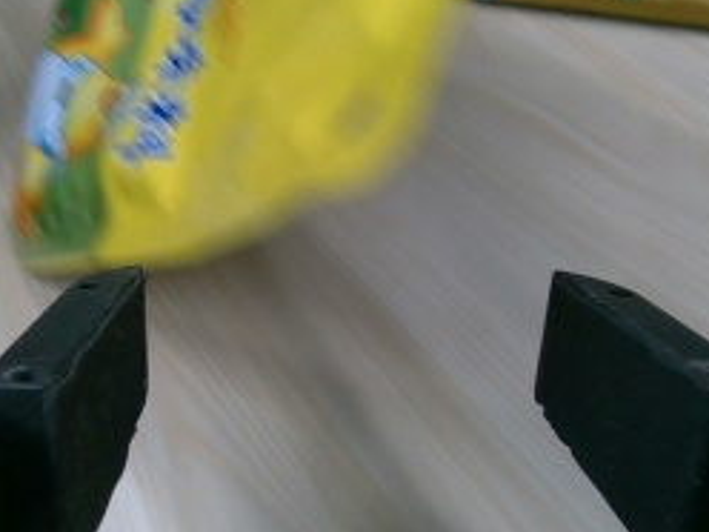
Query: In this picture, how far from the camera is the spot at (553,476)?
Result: Roughly 0.157 meters.
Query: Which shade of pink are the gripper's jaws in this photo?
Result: Not pink; they're black
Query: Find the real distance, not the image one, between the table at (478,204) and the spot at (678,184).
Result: Roughly 0.058 meters.
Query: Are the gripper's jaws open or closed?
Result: Open, set wide apart
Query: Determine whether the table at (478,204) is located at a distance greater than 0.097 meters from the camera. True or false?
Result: True.
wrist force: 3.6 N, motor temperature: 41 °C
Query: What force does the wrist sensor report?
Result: 3.6 N
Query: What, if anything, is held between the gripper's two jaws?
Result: Nothing is held between the jaws.
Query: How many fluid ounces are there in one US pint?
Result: One US pint contains 16 US fluid ounces.
